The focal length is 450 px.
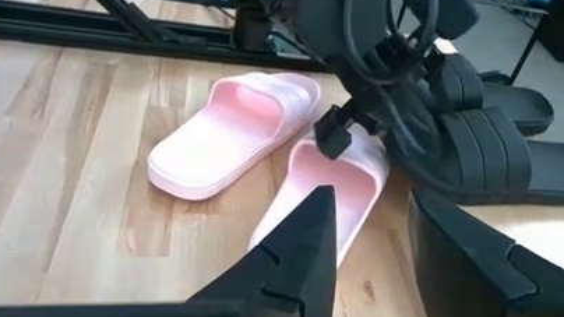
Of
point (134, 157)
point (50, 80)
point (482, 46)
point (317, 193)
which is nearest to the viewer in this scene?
point (317, 193)

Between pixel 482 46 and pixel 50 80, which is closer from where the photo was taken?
pixel 50 80

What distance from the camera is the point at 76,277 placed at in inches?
14.95

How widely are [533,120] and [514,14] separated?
152.35 inches

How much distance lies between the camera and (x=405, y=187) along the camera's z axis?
0.517 m

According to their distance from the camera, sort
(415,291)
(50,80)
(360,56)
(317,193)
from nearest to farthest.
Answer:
(317,193) < (360,56) < (415,291) < (50,80)

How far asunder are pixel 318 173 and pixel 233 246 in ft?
0.368

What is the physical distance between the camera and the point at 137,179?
466mm

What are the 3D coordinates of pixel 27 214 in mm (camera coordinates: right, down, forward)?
(-213, 46, 417)

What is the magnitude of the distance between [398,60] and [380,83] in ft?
0.073

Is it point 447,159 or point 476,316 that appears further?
point 447,159

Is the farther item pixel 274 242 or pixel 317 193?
pixel 317 193

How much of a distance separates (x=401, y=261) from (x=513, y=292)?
1.296 feet

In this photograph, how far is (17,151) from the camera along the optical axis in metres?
0.470

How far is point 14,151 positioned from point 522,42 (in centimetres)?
361.9

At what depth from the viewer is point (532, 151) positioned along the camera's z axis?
511 millimetres

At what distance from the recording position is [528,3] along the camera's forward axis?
3.826m

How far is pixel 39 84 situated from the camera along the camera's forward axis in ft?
1.817

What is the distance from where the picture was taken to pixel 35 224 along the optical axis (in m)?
0.411

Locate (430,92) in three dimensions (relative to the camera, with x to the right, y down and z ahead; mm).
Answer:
(161, -71, 475)

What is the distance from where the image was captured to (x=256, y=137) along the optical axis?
1.669 ft

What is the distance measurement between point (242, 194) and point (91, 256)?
5.65 inches

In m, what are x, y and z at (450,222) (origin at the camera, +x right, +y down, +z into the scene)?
(0.031, 0.012, 0.082)
